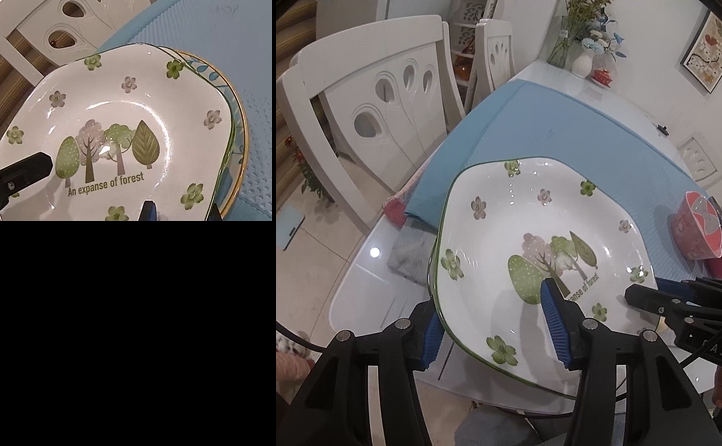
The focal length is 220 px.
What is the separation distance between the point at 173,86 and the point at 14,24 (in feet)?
1.008

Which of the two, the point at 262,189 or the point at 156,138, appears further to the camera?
the point at 156,138

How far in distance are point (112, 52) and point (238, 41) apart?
0.142 m

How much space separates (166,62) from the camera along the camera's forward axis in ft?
0.580

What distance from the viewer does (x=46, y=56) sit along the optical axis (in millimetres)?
366

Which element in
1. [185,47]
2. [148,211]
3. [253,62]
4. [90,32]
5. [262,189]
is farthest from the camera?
[90,32]

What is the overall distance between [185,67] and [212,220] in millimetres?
118

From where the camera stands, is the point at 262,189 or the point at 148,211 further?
the point at 262,189

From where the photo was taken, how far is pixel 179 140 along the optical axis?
0.512 ft

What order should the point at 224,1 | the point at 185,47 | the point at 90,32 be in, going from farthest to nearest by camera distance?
the point at 90,32 > the point at 224,1 > the point at 185,47

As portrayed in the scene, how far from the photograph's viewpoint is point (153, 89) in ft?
0.607

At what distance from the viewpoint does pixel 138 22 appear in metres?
0.319

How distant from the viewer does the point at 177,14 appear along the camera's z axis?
0.296 meters

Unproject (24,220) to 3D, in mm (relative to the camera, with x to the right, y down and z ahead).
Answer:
(-108, 92, 158)

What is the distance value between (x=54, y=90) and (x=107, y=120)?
7.0cm

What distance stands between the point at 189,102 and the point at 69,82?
0.411ft

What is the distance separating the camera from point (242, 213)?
127 mm

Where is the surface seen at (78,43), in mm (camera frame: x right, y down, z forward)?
(-114, -134, 398)

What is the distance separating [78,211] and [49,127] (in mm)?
95

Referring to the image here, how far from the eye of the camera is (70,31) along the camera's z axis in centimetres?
37.4

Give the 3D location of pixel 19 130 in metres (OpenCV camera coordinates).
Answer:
(-0.126, 0.014, 0.206)

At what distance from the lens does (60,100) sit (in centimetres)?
21.7

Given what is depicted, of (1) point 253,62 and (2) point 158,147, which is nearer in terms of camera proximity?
(2) point 158,147
